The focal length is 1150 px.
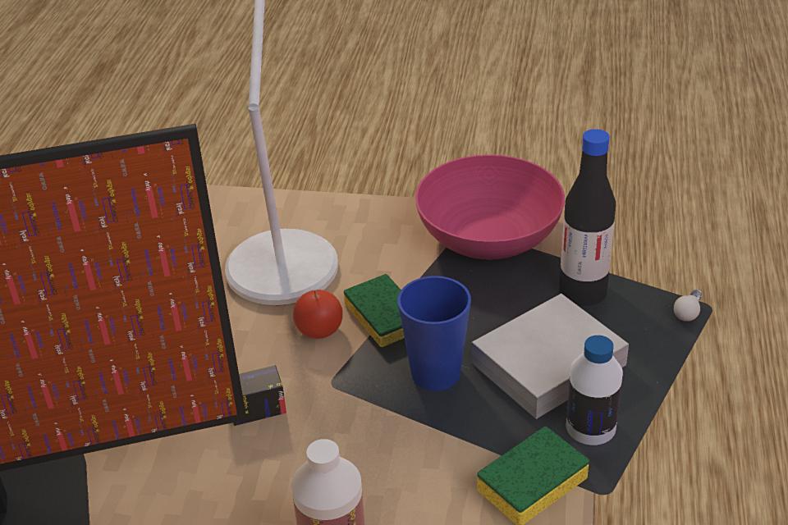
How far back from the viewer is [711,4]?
3.69 m

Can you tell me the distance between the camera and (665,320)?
4.605ft

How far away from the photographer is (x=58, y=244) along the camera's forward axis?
3.286 ft

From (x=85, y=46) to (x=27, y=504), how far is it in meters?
2.67

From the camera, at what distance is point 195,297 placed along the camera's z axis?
3.525ft

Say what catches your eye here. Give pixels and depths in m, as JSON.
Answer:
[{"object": "sponge", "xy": [532, 476], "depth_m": 1.183}, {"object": "bowl", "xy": [489, 205], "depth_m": 1.587}]

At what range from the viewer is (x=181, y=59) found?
3.54m

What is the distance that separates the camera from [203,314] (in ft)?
3.57

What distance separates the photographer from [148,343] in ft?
3.59

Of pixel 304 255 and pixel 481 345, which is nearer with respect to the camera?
pixel 481 345

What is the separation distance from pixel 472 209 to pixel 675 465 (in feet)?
2.91

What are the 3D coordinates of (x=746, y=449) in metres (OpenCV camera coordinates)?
(0.685, 0.363, 2.228)

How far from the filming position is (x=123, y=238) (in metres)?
1.01

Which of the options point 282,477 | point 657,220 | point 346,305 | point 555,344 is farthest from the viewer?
point 657,220

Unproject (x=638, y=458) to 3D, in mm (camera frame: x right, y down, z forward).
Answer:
(473, 379, 2221)

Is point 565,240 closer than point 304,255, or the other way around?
point 565,240

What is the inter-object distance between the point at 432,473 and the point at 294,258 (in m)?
0.39

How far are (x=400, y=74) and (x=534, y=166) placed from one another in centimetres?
191.3
